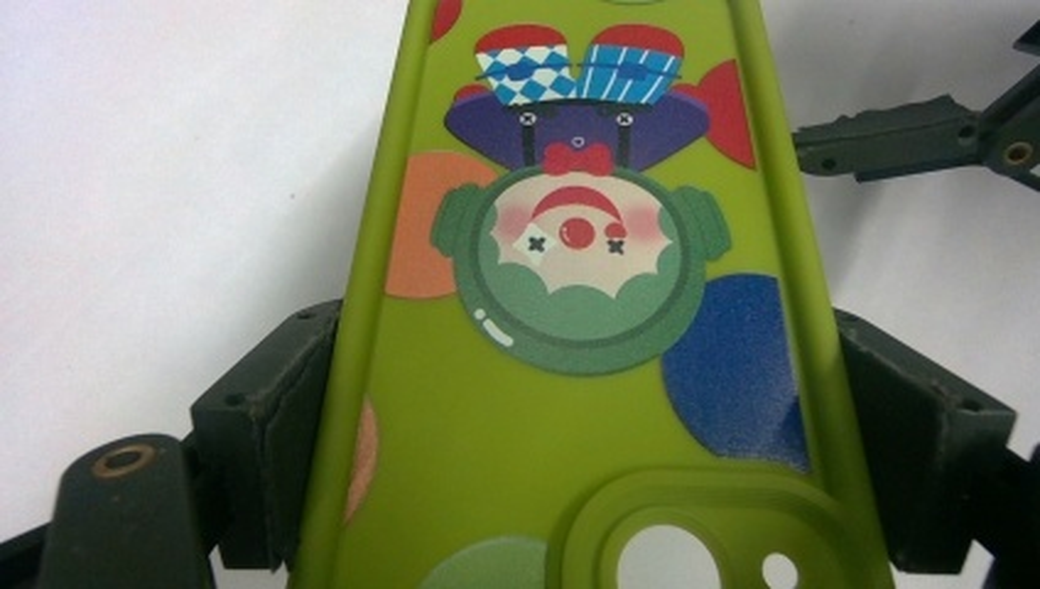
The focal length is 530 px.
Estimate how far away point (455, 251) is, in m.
0.079
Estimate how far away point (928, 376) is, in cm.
5.9
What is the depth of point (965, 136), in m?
0.122
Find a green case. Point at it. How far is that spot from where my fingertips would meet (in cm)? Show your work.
Where the fingertips would meet: at (565, 330), depth ≈ 11.4 cm
Green case: at (587, 418), depth ≈ 6.7 cm
Ahead = object depth − fingertip depth = 6.7 − 11.4 = -4.7 cm
Right of the fingertips ≈ -0.1 cm
Down from the fingertips ≈ 0.8 cm
Distance = √(ahead² + right² + down²) = √((-4.7)² + (-0.1)² + 0.8²) = 4.8 cm
